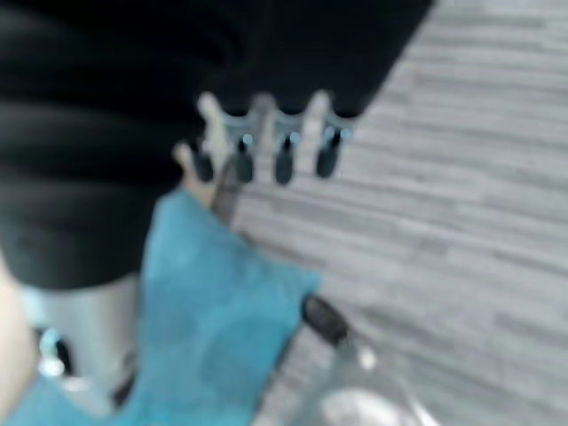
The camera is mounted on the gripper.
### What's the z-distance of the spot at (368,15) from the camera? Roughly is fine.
6 cm

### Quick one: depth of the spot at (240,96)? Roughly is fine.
9 cm

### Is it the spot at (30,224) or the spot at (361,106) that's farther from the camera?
The spot at (361,106)

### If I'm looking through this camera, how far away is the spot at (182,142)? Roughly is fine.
7 cm

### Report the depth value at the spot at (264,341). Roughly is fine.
48 cm

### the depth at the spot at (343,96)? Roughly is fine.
9 cm

